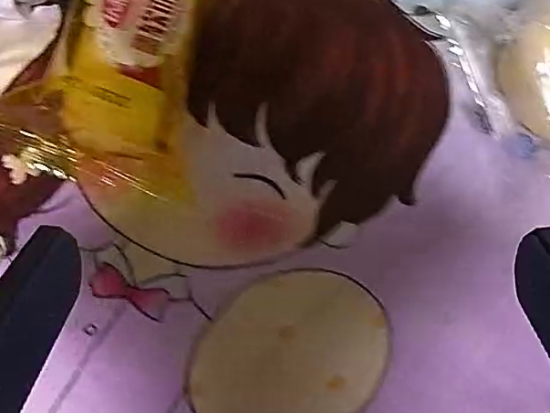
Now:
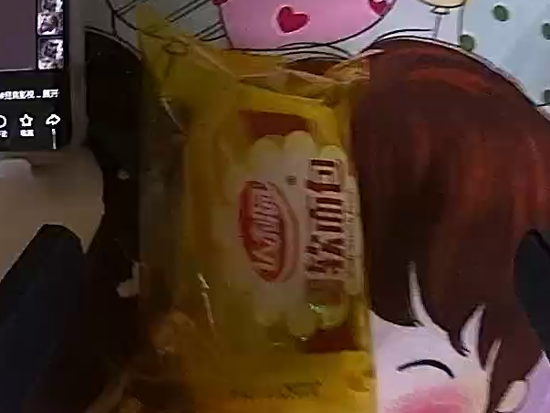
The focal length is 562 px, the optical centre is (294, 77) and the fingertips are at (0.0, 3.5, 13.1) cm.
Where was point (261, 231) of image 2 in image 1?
[115, 0]
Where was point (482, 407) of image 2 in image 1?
[308, 231]
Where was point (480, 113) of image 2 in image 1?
[347, 10]
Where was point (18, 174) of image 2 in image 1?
[5, 5]
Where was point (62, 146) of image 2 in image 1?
out of view
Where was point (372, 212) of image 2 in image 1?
[232, 53]
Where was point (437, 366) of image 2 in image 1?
[269, 184]
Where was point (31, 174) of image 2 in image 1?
[14, 6]
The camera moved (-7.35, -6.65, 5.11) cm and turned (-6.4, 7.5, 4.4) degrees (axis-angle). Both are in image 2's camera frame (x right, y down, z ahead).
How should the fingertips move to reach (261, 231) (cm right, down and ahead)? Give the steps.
Match in image 1: (115, 0)
Lens distortion: small
Without the rotation = (115, 0) rotated by (6.4, -7.5, -4.4) degrees = (17, -53)
Shift in y = -53 − 231 = -284 px
Pixels from centre = -53 − 77 = -130 px
Depth = (focal length × move down − pixels from centre × move ahead) ÷ shift = (562 × (-6.65) − (-130) × 5.11) ÷ (-284) = (-3737.3 − (-664.3)) ÷ (-284) = -3073 ÷ (-284) = 10.8 cm
Right of the camera = (x − centre x) × depth ÷ focal length = (261 − 294) × 10.8 ÷ 562 = -0.6 cm
Down from the camera = (y − centre y) × depth ÷ focal length = (231 − 77) × 10.8 ÷ 562 = 3.0 cm
From the fingertips = (right, down, depth) − fingertips = (-0.6, 3.0, 10.8) − (0.0, 3.5, 13.1) = (-0.6, -0.5, -2.3) cm
Would closing now pinch that exact spot? maybe
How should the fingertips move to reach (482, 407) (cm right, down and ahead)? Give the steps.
Match in image 1: (308, 231)
Lens distortion: too large to triangulate
Estimated depth ≈ 14.1 cm
Right of the camera ≈ 5.6 cm
Down from the camera ≈ 9.9 cm
From the fingertips = (right, down, depth) − fingertips = (5.6, 9.9, 14.1) − (0.0, 3.5, 13.1) = (5.6, 6.4, 1.0) cm
Would closing now pinch that exact spot? no
